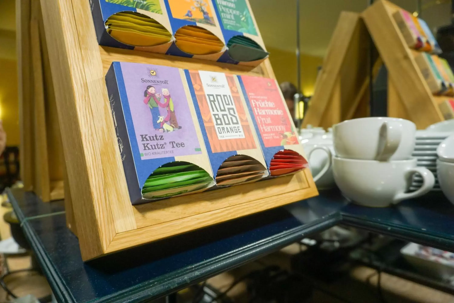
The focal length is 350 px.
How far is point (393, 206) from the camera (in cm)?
45.4
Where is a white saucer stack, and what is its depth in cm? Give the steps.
Pixel: (427, 155)
Endpoints: (416, 189), (431, 131)
Apparent size = sqrt((431 - 416)^2 + (189 - 131)^2) = 60 px
True size ≈ 8.2 cm
Distance = focal length * true size / apparent size = 350 * 8.2 / 60 = 47.8 cm
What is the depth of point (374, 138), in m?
0.424
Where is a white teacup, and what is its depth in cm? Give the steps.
Pixel: (379, 180)
Endpoints: (334, 178), (433, 183)
Apparent size = sqrt((433 - 334)^2 + (183 - 178)^2) = 99 px
True size ≈ 12.2 cm
Distance = focal length * true size / apparent size = 350 * 12.2 / 99 = 43.1 cm
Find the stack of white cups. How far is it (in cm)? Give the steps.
Pixel: (377, 160)
Endpoints: (334, 125), (416, 196)
Apparent size = sqrt((416 - 334)^2 + (196 - 125)^2) = 108 px
True size ≈ 13.3 cm
Distance = focal length * true size / apparent size = 350 * 13.3 / 108 = 43.1 cm
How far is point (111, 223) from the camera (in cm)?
29.3
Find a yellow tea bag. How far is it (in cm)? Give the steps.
Pixel: (139, 29)
Endpoints: (106, 23), (171, 34)
Apparent size = sqrt((171 - 106)^2 + (34 - 23)^2) = 66 px
True size ≈ 6.4 cm
Distance = focal length * true size / apparent size = 350 * 6.4 / 66 = 33.9 cm
